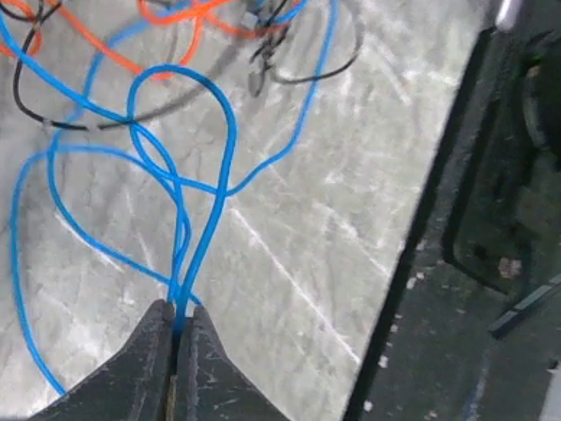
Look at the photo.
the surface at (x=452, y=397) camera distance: 30.6 centimetres
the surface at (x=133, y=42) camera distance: 22.3 centimetres
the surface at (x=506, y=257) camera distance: 31.4 centimetres
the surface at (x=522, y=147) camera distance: 31.8 centimetres
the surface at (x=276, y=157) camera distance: 25.6 centimetres
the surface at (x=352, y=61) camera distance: 27.7 centimetres
